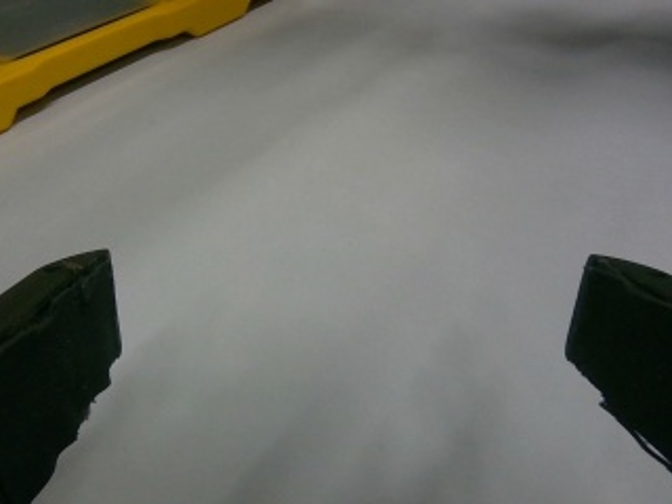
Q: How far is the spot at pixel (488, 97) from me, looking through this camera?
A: Looks like 10.9 inches.
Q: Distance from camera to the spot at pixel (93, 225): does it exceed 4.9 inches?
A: yep
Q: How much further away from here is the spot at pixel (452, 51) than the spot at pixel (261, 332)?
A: My estimate is 6.2 inches.
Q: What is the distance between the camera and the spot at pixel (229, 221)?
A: About 7.6 inches.
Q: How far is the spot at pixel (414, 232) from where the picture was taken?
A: It's about 7.7 inches away.
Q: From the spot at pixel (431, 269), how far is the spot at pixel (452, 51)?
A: ~7.9 inches
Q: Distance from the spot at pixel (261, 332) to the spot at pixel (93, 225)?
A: approx 3.6 inches
